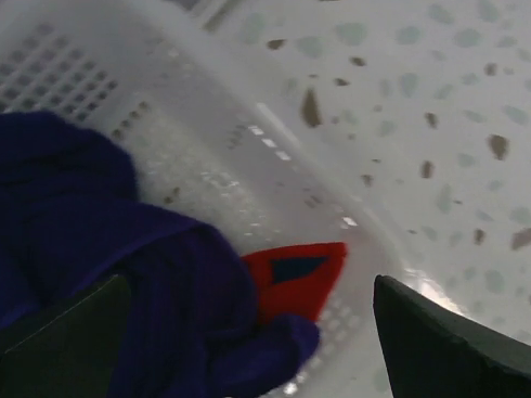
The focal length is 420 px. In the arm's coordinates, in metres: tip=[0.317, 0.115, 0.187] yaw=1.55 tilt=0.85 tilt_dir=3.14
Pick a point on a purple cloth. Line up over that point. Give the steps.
Purple cloth: at (30, 212)
Where the gripper would land: (262, 251)
Gap right in the image ≈ -0.143 m
Gap up in the image ≈ 0.027 m
Image right, in the arm's axes = (cos(yaw), sin(yaw)) = (cos(1.55), sin(1.55)) = (0.021, 1.000)
Image up, in the arm's axes = (-sin(yaw), cos(yaw)) = (-1.000, 0.021)
Move = gap right × image right + gap up × image up = -0.143 × (0.021, 1.000) + 0.027 × (-1.000, 0.021) = (-0.030, -0.142) m
New position = tip + move = (0.317, 0.115) + (-0.030, -0.142) = (0.287, -0.027) m
Distance to move = √((-0.030)² + (-0.142)²) = 0.145 m
Lined up already (within 0.02 m)? 0.145 ≥ 0.02, so no
